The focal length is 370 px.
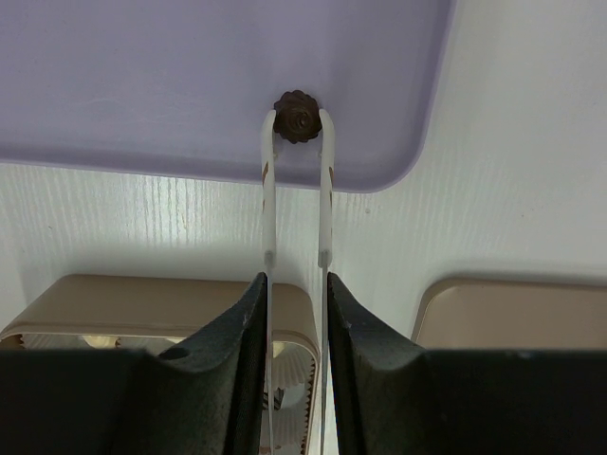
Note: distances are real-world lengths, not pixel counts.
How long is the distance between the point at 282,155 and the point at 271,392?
0.532ft

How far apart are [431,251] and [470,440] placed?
0.795ft

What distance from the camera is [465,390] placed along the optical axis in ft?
0.106

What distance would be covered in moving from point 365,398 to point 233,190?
192mm

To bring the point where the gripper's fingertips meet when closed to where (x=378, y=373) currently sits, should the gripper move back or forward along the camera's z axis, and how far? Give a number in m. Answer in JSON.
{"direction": "back", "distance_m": 0.098}

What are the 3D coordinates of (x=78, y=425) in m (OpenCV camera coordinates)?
(-0.018, 0.016, 0.030)

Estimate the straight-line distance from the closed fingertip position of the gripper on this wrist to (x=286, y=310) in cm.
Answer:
9.1

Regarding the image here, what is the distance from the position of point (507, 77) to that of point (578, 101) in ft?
0.164

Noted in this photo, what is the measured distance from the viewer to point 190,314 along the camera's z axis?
22.1cm

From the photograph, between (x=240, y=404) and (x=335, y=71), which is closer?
(x=240, y=404)

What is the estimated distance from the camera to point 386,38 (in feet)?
0.672

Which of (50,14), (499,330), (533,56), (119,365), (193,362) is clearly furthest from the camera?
(499,330)

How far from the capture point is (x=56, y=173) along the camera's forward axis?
224 mm

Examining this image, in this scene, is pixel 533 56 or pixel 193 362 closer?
pixel 193 362

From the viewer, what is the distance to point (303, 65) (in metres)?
0.208

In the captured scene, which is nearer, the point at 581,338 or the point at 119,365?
the point at 119,365

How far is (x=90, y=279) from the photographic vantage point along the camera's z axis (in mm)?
246

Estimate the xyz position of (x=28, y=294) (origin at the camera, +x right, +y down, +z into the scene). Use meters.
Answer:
(-0.188, 0.046, 0.253)

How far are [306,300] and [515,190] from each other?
15.9 centimetres

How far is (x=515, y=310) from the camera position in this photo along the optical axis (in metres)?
0.282

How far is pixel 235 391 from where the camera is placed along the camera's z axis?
0.069 metres

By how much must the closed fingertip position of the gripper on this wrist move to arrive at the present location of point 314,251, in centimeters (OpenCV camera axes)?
(1.1, -0.5, 10.5)

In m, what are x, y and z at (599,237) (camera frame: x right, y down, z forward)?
(0.215, 0.007, 0.264)

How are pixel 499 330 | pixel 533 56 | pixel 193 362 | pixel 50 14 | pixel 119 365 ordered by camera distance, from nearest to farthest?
pixel 119 365, pixel 193 362, pixel 50 14, pixel 533 56, pixel 499 330

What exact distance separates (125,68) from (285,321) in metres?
0.170

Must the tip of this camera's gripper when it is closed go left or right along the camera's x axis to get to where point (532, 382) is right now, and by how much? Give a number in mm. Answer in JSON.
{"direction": "right", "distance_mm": 22}

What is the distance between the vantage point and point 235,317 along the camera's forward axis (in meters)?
0.100
